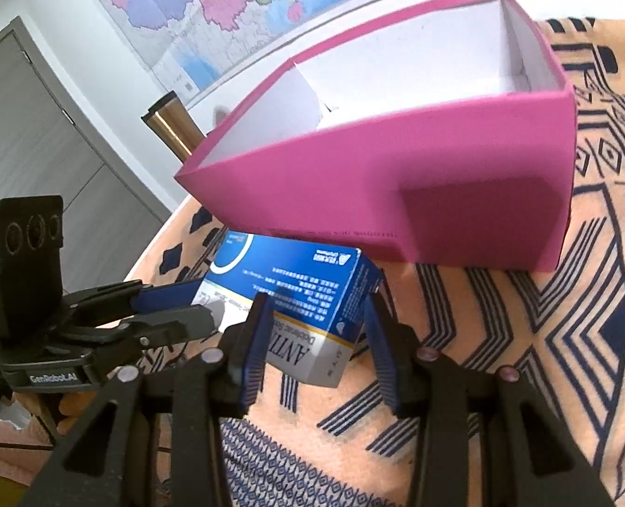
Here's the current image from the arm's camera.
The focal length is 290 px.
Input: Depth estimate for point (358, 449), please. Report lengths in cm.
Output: Close to 12.2 cm.
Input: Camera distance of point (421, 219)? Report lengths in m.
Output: About 0.136 m.
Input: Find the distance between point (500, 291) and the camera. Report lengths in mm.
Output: I'd say 130 mm.
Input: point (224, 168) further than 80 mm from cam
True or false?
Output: True.
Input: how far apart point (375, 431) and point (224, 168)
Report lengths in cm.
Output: Around 18.2 cm, point to point.
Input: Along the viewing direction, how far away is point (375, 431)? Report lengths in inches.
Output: Close to 4.9 in.
